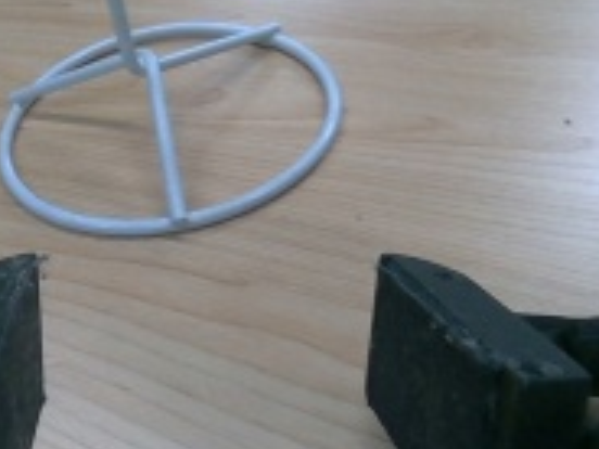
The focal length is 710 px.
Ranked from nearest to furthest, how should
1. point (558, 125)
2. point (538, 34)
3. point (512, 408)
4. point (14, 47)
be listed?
point (512, 408), point (558, 125), point (538, 34), point (14, 47)

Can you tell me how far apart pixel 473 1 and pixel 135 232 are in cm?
18.9

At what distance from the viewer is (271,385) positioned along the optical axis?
0.193 m

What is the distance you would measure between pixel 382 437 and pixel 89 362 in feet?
0.275

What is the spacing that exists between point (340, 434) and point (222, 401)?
3.2 centimetres

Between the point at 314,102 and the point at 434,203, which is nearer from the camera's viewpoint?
the point at 434,203

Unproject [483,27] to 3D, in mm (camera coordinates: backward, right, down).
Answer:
(-317, 72, -80)

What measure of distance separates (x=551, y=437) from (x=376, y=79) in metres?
0.232

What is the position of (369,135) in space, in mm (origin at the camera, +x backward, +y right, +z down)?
(-269, 24, -32)

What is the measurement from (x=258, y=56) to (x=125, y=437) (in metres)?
0.186

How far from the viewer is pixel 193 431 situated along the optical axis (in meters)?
0.183

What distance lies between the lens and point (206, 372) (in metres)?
0.196

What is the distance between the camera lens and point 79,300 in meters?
0.216

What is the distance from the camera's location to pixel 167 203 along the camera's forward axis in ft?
0.807

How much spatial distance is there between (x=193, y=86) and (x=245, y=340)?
136 mm

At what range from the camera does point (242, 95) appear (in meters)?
0.292

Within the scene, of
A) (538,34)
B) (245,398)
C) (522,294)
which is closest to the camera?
(245,398)

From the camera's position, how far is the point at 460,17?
1.063 feet

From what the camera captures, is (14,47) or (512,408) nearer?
(512,408)

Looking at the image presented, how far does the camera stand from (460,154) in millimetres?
259

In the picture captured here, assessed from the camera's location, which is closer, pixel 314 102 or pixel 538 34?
pixel 314 102

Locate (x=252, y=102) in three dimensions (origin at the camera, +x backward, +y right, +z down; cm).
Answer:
(-28.8, -2.0, -4.8)

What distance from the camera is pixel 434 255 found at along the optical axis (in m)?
0.226
